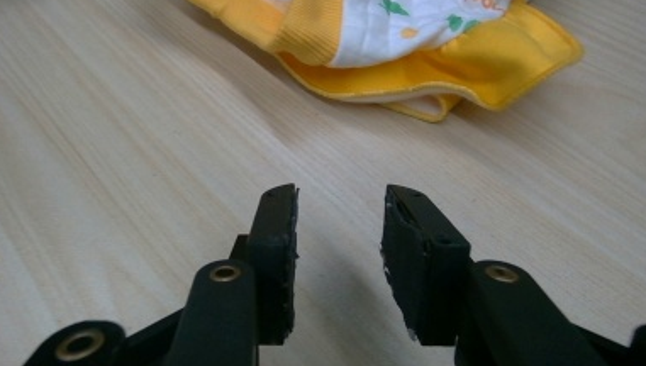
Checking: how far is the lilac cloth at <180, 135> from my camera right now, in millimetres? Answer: I don't see the lilac cloth anywhere in the frame.
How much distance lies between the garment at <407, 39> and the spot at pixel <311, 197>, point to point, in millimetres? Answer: 72 mm.
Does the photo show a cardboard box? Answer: No.
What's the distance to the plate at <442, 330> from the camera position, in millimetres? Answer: I don't see any plate in this image.
